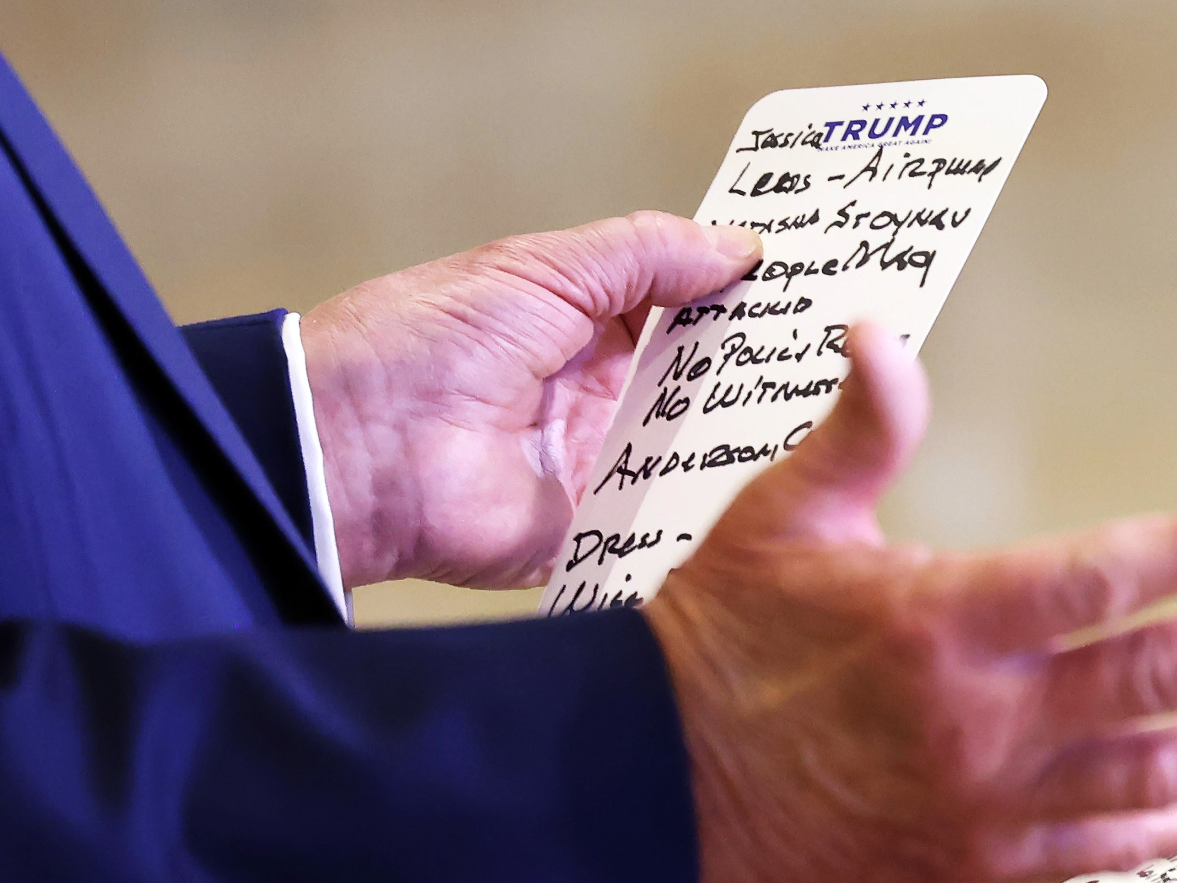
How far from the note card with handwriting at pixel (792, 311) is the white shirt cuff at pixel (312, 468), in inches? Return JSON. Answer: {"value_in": 5.3}
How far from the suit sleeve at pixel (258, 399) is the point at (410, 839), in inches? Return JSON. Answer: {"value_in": 10.6}
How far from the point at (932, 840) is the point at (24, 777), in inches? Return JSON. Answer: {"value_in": 6.7}
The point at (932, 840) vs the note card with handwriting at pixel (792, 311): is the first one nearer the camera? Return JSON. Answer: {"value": true}
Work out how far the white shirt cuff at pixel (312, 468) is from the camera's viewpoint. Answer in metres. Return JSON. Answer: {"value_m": 0.786}
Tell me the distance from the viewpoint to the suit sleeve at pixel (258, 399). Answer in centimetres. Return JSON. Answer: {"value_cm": 79.3}
